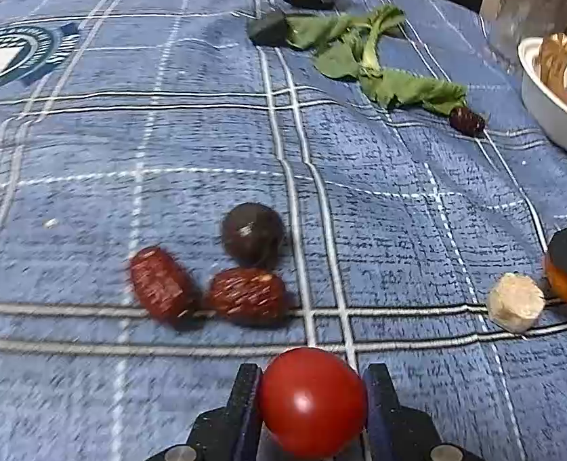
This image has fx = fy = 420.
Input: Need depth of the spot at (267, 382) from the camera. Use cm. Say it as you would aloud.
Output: eleven centimetres
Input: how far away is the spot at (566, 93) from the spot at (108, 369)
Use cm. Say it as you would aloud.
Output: thirty-nine centimetres
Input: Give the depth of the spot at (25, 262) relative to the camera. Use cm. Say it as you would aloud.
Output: fifteen centimetres
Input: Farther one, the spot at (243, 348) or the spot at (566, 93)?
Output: the spot at (566, 93)
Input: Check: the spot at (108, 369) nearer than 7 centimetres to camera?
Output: no
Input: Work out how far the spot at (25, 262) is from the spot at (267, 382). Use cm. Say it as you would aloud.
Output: twelve centimetres
